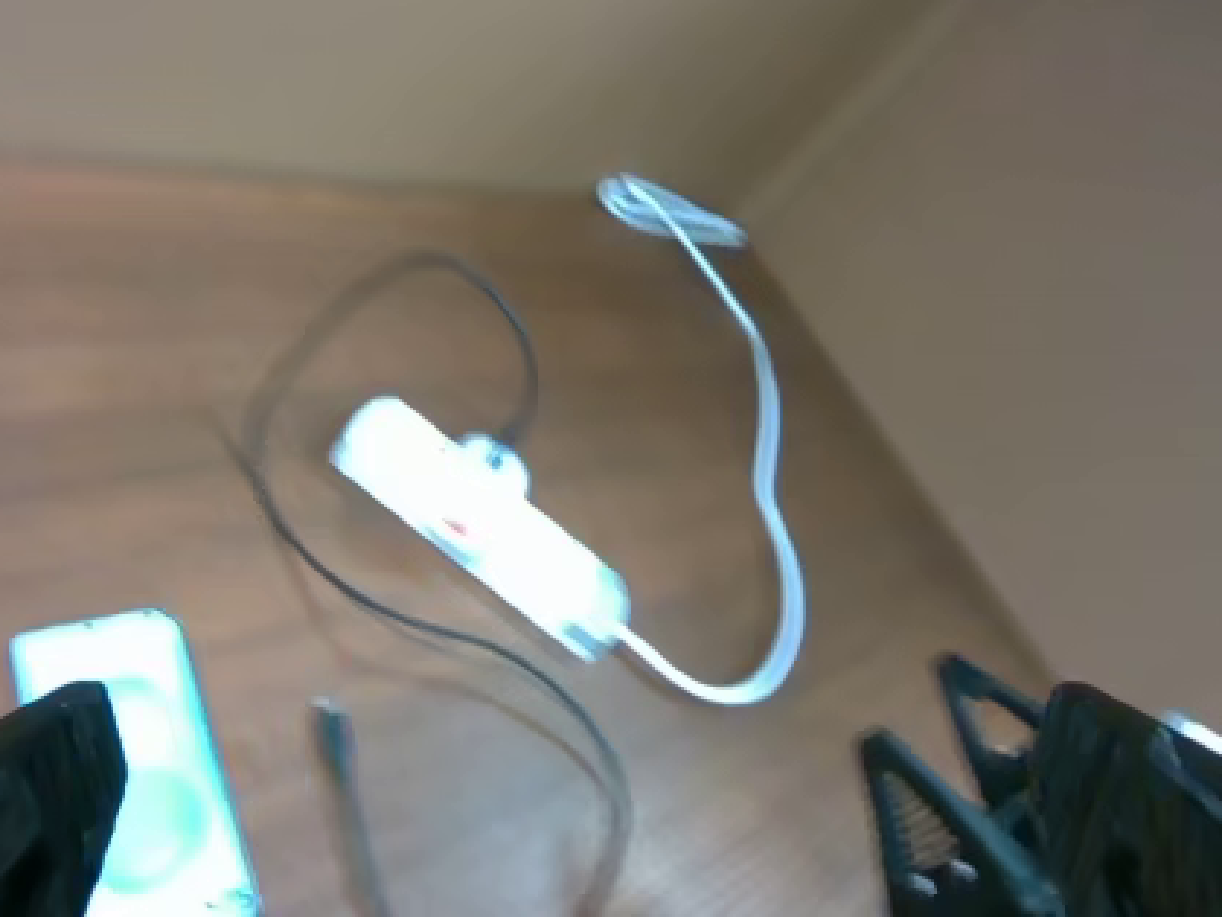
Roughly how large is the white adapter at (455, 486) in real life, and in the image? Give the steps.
Physical span ≈ 21.2 cm
Opposite edges: (361, 411), (626, 621)
Span in the image = √((626 − 361)² + (621 − 411)²) = 338 px
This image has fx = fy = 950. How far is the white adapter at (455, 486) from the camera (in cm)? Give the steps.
Distance = focal length × physical span / span in the image = 950 × 21.2 / 338 = 59.6 cm
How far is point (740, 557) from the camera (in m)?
0.75
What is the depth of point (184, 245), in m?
0.60
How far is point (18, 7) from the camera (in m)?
0.50
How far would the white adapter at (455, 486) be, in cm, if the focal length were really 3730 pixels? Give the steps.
Distance = focal length × physical span / span in the image = 3730 × 21.2 / 338 = 234.0 cm
